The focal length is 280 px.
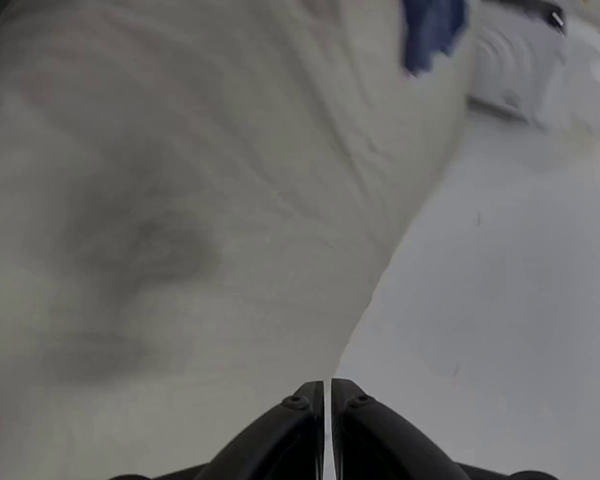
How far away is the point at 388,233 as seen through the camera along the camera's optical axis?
0.86m

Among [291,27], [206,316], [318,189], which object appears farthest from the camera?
[318,189]

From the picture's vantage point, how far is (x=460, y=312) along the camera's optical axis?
99.6cm

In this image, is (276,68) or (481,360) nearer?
(276,68)

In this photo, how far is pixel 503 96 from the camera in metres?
0.97

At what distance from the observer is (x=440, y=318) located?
1024 millimetres

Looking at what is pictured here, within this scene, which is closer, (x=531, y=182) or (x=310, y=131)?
(x=310, y=131)

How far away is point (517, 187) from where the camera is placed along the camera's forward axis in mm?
1022

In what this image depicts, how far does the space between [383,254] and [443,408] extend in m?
0.72

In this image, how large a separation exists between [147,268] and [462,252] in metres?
1.17

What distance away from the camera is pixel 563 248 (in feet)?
2.81

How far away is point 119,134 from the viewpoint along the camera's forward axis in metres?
0.17

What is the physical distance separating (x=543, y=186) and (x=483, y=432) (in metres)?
1.17

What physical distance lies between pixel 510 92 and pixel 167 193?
1.42m

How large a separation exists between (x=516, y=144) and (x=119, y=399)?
1672 mm

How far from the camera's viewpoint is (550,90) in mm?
771

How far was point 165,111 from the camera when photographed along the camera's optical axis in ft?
0.63

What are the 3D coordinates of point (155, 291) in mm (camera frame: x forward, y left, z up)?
(251, 144, -48)

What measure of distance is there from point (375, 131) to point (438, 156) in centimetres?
69.5

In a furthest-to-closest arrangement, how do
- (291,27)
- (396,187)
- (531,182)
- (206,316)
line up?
(531,182) > (396,187) > (206,316) > (291,27)

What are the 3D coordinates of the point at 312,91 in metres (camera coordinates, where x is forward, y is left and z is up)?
(0.305, -0.011, 0.177)

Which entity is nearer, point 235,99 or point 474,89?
point 235,99

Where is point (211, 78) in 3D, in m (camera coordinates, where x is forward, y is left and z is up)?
(0.206, 0.078, 0.137)
